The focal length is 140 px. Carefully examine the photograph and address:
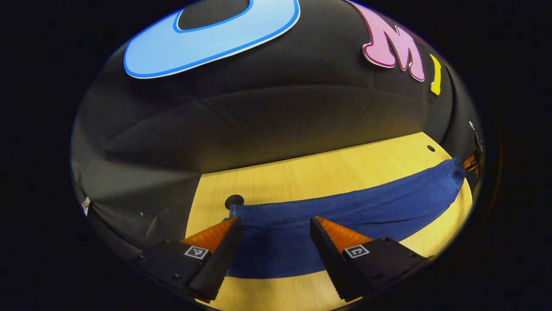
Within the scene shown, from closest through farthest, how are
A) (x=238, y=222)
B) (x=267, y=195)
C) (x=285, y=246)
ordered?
(x=238, y=222)
(x=285, y=246)
(x=267, y=195)

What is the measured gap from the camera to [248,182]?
333 mm

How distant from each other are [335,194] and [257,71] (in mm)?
291

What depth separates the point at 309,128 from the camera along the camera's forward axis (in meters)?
0.257

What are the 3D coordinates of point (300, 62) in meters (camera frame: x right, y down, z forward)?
(0.031, -0.133, 0.129)

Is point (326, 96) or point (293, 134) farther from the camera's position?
point (293, 134)

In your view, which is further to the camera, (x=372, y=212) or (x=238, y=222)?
(x=372, y=212)

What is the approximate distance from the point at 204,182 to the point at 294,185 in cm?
24.7

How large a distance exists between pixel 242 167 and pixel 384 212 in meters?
0.371

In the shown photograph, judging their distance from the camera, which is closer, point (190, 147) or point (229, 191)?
point (190, 147)

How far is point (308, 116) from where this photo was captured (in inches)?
8.91

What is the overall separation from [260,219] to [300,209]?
0.081 m

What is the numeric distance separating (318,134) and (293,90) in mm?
138

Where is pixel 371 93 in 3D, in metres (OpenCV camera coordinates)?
(0.181, -0.137, 0.186)

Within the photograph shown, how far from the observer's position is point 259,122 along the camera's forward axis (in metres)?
0.219

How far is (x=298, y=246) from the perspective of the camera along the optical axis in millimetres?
197

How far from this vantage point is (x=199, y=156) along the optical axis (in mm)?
266

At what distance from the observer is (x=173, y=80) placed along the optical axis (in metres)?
0.108

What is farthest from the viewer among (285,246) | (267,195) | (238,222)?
(267,195)

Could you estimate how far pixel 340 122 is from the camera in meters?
0.255

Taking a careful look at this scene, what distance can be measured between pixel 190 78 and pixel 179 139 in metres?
0.133

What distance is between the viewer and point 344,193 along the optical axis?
26.6 centimetres

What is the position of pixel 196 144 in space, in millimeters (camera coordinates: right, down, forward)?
(-151, -29, 230)
